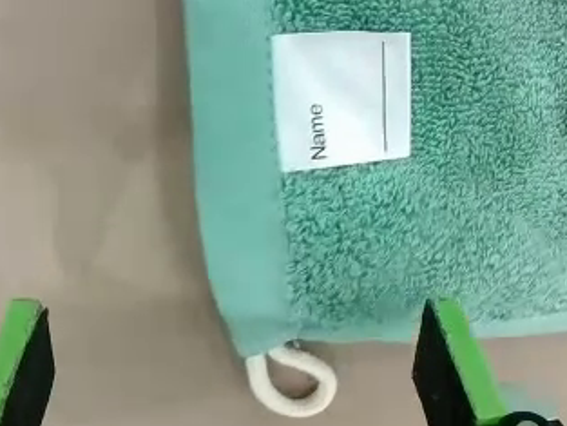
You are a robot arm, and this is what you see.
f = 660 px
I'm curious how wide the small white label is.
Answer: 0.032 metres
